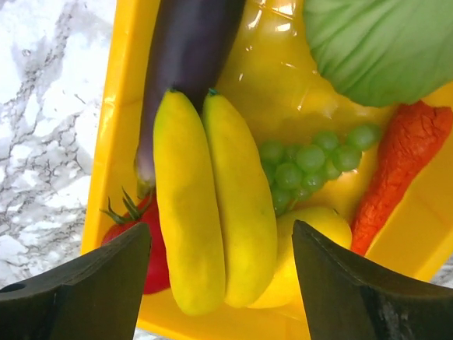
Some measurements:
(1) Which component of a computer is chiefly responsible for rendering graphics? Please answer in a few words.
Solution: The graphics processing unit (GPU)
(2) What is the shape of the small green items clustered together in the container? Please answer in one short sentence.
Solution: They are rounded, like small balls.
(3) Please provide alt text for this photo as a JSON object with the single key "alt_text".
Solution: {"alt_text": "A robot gripper above a yellow container of assorted fruit and vegetables on a marbled surface."}
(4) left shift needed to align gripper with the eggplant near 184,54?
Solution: Yes
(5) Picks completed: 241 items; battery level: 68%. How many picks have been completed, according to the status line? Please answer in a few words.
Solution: 241 items
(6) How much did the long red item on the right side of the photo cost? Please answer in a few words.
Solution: The photo cannot tell.
